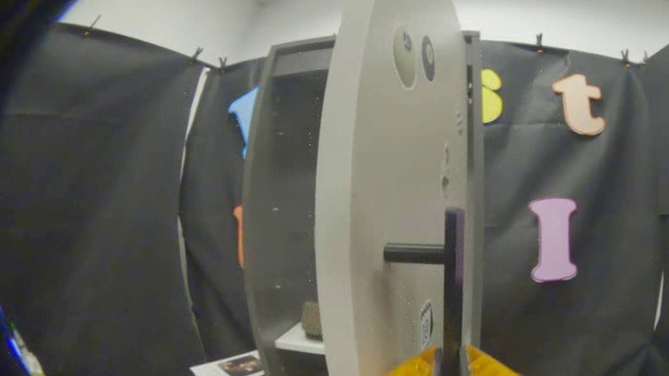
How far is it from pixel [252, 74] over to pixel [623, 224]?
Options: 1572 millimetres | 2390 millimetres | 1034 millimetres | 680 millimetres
1572 millimetres

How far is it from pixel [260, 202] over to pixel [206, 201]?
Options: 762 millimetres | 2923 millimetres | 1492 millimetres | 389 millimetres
762 millimetres

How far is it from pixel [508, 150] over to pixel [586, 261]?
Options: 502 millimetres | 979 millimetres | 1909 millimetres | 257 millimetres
502 millimetres

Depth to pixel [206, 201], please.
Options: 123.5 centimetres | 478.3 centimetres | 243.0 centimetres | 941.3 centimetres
123.5 centimetres

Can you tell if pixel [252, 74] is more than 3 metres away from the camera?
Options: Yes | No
No

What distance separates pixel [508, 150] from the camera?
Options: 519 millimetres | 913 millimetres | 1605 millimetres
913 millimetres

